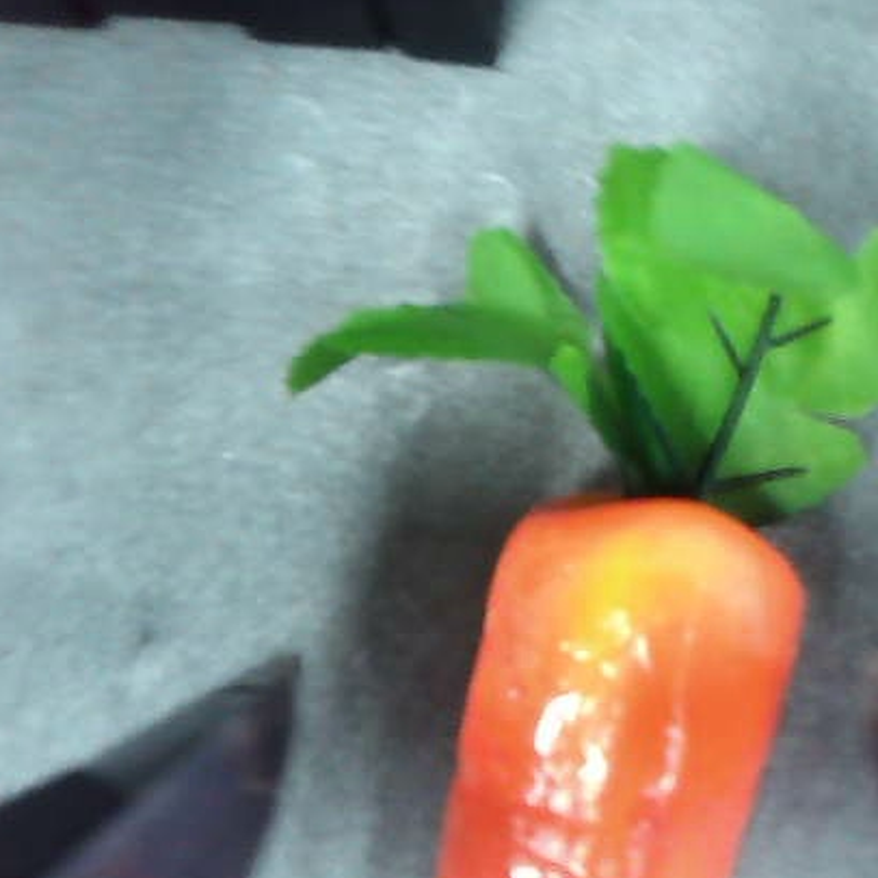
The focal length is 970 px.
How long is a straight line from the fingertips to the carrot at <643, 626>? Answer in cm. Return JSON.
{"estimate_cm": 3}
